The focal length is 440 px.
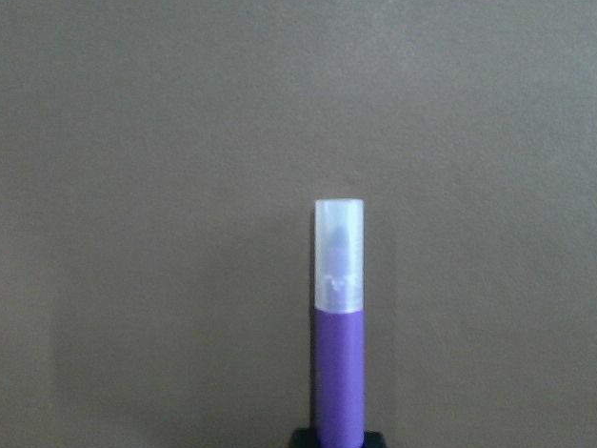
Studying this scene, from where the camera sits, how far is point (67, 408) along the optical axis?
0.490 feet

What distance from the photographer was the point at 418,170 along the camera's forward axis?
0.150 m

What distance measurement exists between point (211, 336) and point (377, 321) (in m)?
0.056

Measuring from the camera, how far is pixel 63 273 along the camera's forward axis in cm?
14.9

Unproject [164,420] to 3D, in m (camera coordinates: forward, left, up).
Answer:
(0.150, 0.046, -0.067)

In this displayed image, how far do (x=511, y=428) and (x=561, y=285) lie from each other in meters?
0.052

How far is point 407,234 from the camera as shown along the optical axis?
150mm

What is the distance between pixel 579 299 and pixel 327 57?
120mm

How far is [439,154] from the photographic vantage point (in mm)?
150

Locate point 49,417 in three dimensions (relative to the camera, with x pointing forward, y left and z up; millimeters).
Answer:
(149, 84, -66)

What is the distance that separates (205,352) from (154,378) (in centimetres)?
1.9

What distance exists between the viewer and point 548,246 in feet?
0.493

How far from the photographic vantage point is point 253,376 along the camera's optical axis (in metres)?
0.150

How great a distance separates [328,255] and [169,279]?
55 mm

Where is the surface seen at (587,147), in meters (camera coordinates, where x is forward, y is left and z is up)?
(0.150, -0.099, 0.026)

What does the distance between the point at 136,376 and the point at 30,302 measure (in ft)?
0.142

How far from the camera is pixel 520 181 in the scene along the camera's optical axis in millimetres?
150

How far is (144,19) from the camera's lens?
14.8 centimetres
